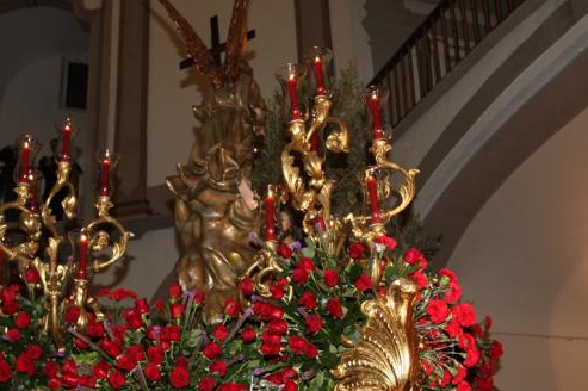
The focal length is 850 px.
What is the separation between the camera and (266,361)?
3.08 m

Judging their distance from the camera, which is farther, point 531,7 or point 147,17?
point 147,17

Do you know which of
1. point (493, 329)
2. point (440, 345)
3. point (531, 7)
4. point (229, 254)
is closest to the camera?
point (440, 345)

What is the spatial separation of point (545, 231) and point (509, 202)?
0.61 meters

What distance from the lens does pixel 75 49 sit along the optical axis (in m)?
15.4

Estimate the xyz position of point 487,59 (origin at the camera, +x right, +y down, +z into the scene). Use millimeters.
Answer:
(1550, -1096, 7044)

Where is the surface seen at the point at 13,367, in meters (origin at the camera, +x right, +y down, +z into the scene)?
(-1.16, 0.71, 3.40)

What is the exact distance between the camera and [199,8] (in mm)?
11631

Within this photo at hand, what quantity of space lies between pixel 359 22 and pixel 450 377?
7.80 m

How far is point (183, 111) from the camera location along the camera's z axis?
1125cm

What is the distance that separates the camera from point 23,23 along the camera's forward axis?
13841mm

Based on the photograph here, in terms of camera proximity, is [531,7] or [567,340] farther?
[567,340]

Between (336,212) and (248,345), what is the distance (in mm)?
2801

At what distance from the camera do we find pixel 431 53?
8.67 metres

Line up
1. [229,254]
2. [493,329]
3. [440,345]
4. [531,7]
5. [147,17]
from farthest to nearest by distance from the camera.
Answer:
[147,17] > [493,329] > [531,7] > [229,254] > [440,345]

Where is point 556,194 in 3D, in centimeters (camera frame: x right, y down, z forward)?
(231, 0, 772)

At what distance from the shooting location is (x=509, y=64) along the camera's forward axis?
6.64 m

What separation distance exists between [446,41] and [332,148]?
4.95m

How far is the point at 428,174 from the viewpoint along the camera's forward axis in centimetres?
751

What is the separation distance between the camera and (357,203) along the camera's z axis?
18.8 feet

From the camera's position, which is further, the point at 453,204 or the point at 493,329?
the point at 493,329

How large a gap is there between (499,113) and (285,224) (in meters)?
3.15

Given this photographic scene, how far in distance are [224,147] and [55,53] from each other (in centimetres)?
1153
